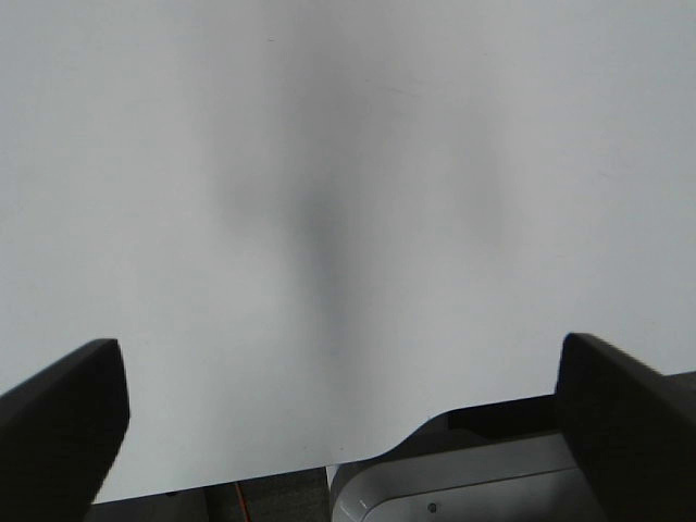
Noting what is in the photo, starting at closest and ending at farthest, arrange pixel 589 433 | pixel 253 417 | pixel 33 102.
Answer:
pixel 589 433, pixel 33 102, pixel 253 417

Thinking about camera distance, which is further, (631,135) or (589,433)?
(631,135)

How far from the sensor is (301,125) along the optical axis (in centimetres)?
31.0

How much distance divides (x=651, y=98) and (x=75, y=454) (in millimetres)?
346

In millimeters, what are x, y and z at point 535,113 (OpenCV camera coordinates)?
(112, -73, 320)

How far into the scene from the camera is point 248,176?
1.028 ft

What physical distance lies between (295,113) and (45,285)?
0.578ft

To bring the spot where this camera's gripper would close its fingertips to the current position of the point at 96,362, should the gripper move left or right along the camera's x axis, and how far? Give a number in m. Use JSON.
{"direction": "left", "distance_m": 0.049}

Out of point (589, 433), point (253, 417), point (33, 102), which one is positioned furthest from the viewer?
point (253, 417)

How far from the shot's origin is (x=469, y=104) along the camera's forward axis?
315 mm

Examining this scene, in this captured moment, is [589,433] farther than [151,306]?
No

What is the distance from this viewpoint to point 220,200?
1.032 ft

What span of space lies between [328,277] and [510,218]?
117 mm

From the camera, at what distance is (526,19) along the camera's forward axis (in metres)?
0.309

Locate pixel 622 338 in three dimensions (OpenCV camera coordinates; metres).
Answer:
(0.179, 0.066, 0.350)

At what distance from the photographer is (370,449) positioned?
0.351 meters

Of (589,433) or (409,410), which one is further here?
(409,410)

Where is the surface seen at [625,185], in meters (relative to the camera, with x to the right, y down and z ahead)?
(0.172, -0.032, 0.332)

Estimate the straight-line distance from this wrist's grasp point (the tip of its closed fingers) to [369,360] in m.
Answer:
0.224

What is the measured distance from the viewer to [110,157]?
30.5cm

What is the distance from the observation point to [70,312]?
31.9 cm

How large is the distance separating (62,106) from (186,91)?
0.067 metres

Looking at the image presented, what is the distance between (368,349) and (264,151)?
138 mm

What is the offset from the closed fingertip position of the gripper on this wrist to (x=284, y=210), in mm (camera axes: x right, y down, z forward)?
(-37, -48, 198)

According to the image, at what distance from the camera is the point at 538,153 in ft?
1.064

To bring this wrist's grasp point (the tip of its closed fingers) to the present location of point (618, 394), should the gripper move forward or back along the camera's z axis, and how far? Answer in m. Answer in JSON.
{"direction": "back", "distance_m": 0.022}

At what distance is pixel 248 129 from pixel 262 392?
0.161 metres
